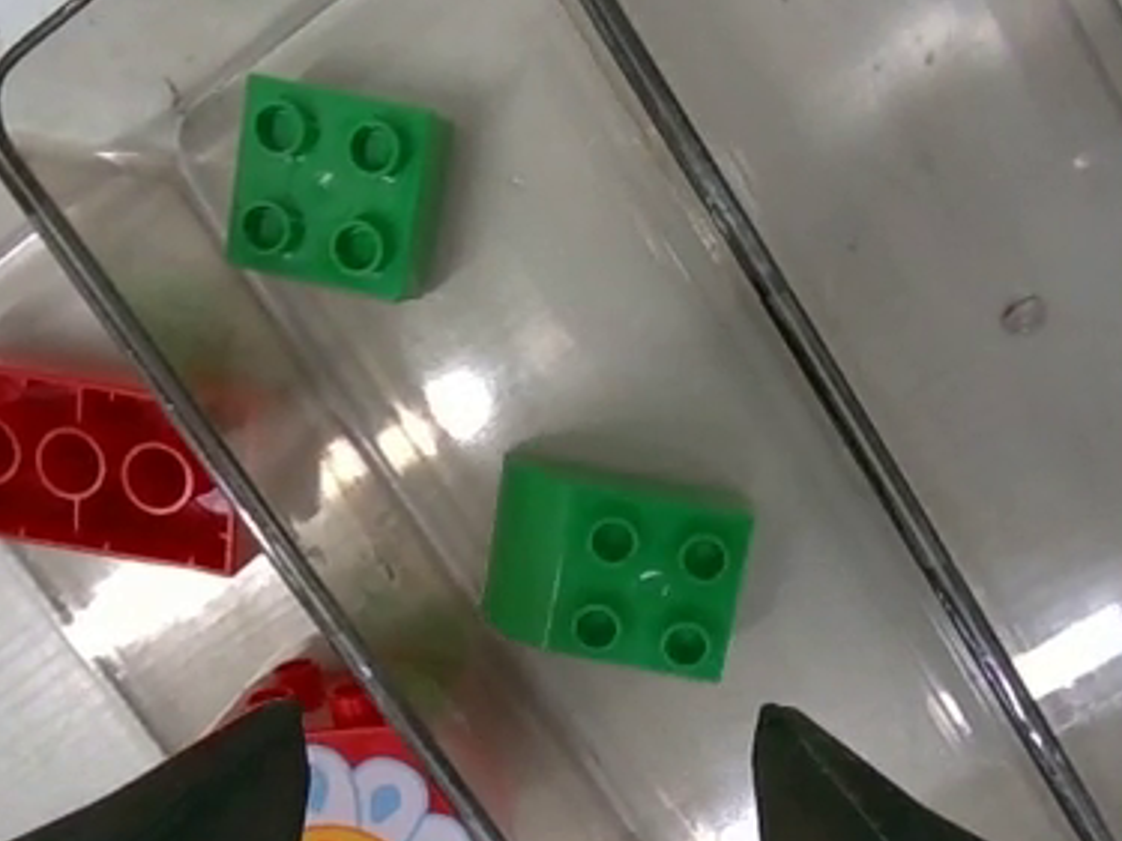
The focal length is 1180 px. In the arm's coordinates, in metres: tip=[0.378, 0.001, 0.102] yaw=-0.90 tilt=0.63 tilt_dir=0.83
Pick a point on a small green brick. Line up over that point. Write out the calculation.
Small green brick: pixel (342, 172)
Going straight down, the gripper lands at: (581, 606)
Error right in the picture: about -0.040 m
Error up in the picture: about 0.073 m
Picture right, in the arm's axes = (cos(yaw), sin(yaw)) = (cos(-0.90), sin(-0.90)) = (0.622, -0.783)
Picture up, in the arm's axes = (-sin(yaw), cos(yaw)) = (0.783, 0.622)
Move = error right * picture right + error up * picture up = -0.040 * (0.622, -0.783) + 0.073 * (0.783, 0.622) = (0.032, 0.077) m
Goal = tip + move = (0.378, 0.001) + (0.032, 0.077) = (0.410, 0.078) m
Distance to move = sqrt(0.032^2 + 0.077^2) = 0.083 m
Lined up already (within 0.02 m)? 0.083 >= 0.02, so no
